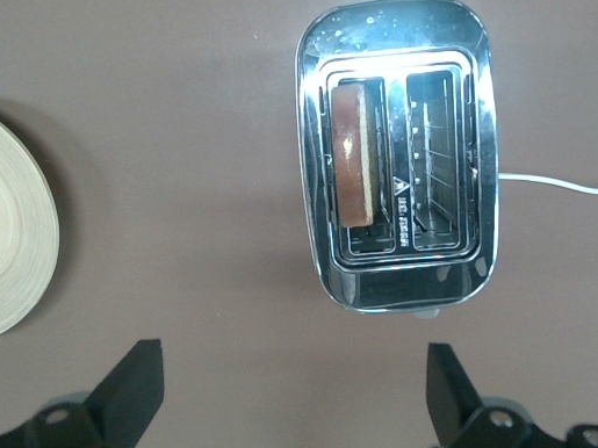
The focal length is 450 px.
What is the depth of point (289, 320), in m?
0.565
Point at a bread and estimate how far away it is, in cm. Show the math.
Position in the image: (353, 106)
Edges: (352, 83), (358, 225)
Span in the image = sqrt((358 - 352)**2 + (225 - 83)**2) = 142 px
Real span ~ 10.2 cm
Depth = focal length * real span / span in the image = 450 * 10.2 / 142 = 32.3 cm
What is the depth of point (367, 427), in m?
0.588
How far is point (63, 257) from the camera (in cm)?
55.7
